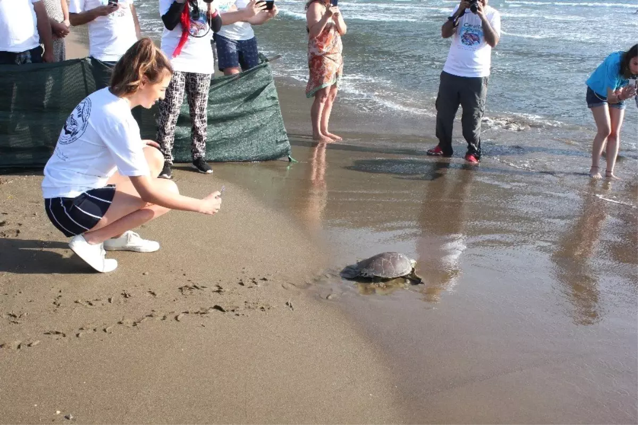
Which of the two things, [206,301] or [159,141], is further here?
[159,141]

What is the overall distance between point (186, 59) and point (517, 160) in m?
3.61

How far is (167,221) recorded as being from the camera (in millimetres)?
4523

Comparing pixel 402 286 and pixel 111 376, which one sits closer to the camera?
pixel 111 376

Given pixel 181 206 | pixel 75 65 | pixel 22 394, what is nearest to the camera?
pixel 22 394

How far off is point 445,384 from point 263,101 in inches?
148

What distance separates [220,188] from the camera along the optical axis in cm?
532

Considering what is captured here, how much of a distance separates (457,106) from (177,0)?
3.13 metres

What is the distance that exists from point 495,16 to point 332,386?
4.80 metres

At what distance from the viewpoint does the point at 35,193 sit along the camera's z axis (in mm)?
4797

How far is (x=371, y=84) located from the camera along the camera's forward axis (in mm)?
10680

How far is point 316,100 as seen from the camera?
6980 mm

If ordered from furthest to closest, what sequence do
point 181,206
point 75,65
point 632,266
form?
point 75,65 > point 632,266 > point 181,206

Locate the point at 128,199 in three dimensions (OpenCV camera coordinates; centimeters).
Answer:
(-106, -7, 360)

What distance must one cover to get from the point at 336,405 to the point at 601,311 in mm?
1799

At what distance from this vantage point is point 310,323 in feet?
11.1

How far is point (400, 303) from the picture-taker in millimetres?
3643

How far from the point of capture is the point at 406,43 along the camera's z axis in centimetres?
1459

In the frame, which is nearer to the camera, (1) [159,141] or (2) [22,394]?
(2) [22,394]

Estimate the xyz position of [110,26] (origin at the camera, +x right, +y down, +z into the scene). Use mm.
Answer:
(-1736, -1547, 5406)

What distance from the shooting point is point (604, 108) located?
6289mm

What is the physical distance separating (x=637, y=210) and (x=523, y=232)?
1.38 meters

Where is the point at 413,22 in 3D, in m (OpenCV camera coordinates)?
(2.74, -5.50, 18.75)
